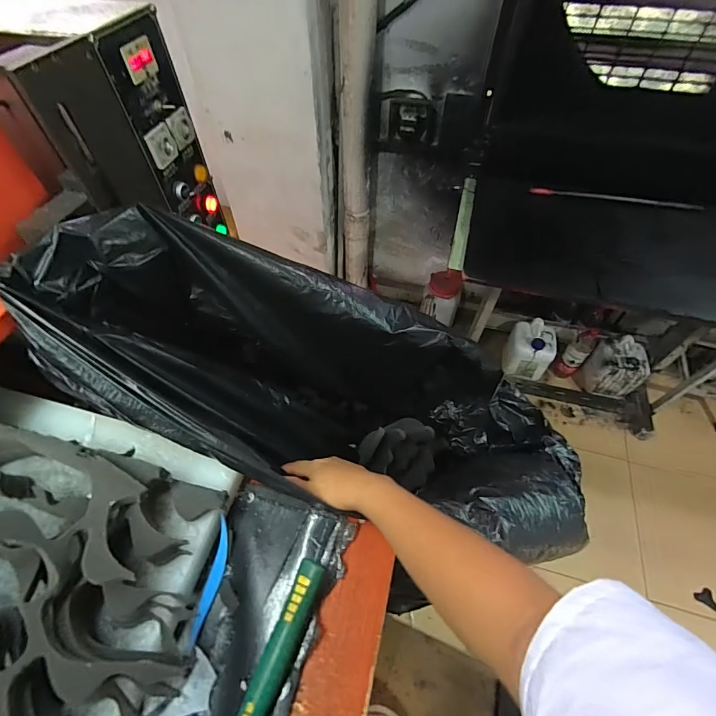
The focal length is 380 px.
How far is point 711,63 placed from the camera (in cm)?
98.5

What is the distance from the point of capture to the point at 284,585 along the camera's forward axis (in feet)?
1.434

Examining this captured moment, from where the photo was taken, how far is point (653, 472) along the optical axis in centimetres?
154.2

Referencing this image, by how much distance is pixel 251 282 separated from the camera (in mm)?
624

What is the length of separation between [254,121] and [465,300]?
125.7cm

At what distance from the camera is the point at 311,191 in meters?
1.475

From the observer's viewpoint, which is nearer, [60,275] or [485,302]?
[60,275]

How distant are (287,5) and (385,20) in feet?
1.001

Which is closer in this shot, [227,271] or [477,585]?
[477,585]

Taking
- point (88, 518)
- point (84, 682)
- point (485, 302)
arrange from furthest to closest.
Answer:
point (485, 302)
point (88, 518)
point (84, 682)

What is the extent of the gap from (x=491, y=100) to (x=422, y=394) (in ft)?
3.242

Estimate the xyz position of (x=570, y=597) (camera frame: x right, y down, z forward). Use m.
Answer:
(0.157, 0.177, 0.283)

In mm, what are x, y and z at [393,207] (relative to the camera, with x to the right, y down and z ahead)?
(152, -642, 1644)

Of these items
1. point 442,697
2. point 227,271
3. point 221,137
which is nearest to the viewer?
point 227,271

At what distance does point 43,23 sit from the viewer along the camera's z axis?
0.477 m

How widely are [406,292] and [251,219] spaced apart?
2.742 feet

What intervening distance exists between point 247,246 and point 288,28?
34.17 inches

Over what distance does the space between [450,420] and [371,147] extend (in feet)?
3.424

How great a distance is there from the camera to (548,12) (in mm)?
1085

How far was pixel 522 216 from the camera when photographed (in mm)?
1379

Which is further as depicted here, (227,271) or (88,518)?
(227,271)

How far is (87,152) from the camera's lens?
19.18 inches

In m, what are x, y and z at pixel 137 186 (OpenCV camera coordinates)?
(-0.331, -0.257, 0.576)
